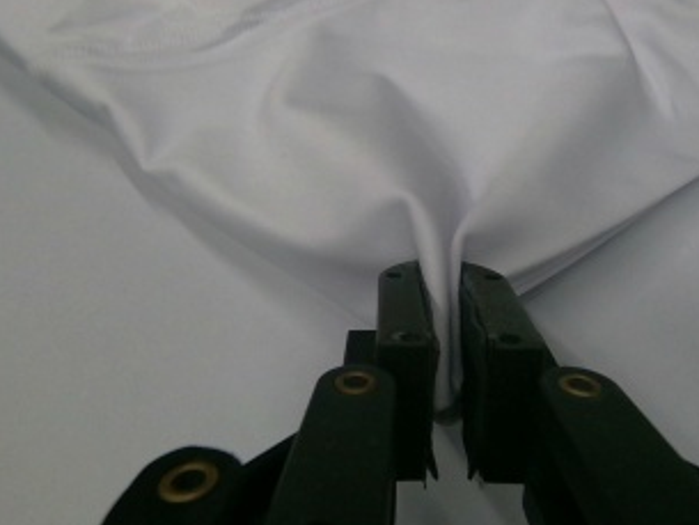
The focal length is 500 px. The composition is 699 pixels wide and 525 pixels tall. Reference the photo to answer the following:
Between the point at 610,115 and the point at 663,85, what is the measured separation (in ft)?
0.078

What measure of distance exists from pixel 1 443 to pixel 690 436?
157 mm

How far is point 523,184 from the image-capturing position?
0.349 ft

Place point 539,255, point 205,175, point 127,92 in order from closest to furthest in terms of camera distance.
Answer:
point 539,255, point 205,175, point 127,92

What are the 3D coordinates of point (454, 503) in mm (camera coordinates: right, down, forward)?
(19, 43, 87)

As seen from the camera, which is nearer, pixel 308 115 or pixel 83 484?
pixel 83 484

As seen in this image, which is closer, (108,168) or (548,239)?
(548,239)

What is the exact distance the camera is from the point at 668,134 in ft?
0.375

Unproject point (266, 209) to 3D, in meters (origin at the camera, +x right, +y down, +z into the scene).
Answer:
(-0.018, -0.012, 0.115)

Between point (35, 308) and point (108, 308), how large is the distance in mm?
21

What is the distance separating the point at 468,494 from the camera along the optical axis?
85mm

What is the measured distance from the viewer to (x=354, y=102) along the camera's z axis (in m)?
0.138

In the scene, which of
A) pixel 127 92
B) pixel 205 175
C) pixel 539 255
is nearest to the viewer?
pixel 539 255

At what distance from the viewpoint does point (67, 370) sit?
0.427 ft

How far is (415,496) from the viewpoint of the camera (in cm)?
8.5

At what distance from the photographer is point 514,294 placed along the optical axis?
8.3cm

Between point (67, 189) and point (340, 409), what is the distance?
0.134m

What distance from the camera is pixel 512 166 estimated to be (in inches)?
4.33

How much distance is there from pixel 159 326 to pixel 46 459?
0.038m

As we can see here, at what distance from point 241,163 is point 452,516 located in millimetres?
93

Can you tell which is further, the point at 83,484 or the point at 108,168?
the point at 108,168

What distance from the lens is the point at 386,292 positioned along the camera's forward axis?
0.287 ft

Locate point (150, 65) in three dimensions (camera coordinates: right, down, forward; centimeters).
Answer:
(-6.2, -6.1, 16.0)
